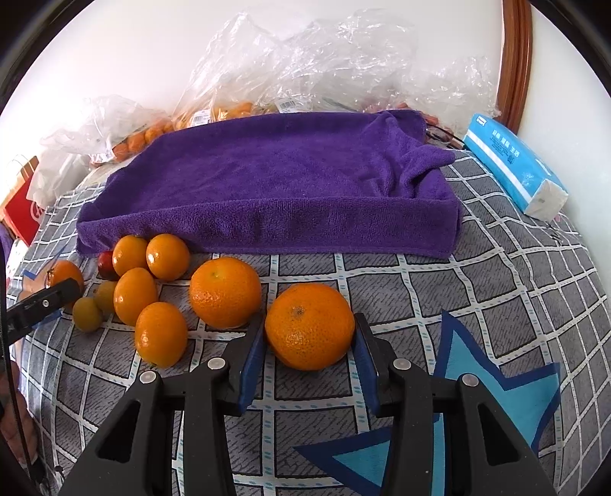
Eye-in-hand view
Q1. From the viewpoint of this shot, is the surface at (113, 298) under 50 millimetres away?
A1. Nope.

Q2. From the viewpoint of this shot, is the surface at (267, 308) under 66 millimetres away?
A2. Nope.

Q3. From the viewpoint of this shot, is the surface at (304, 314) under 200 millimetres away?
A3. Yep.

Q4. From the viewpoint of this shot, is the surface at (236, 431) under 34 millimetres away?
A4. Nope.

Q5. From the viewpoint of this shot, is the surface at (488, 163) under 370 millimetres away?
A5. Yep.

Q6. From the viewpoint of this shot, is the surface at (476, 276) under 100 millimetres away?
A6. Nope.

